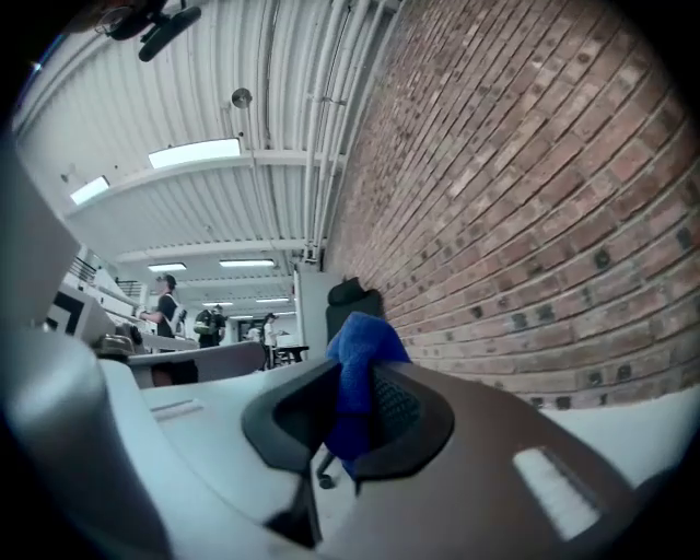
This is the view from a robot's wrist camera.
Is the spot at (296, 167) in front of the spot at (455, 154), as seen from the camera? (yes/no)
no
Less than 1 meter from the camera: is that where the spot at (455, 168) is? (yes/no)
yes
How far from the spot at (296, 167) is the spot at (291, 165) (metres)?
0.08
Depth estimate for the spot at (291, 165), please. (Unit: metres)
1.92
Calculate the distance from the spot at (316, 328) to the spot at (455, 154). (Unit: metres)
1.69
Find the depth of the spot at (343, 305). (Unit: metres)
1.25
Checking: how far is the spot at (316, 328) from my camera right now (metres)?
1.62
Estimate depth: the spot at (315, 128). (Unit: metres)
1.26
